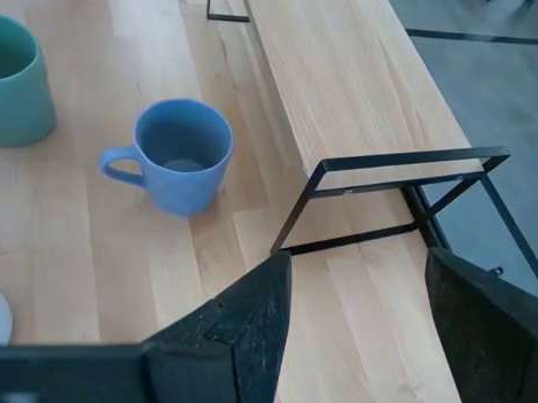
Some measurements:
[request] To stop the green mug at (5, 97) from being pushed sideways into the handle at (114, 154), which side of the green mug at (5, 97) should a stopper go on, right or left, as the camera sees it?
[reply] right
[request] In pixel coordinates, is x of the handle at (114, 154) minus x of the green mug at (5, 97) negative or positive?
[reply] positive
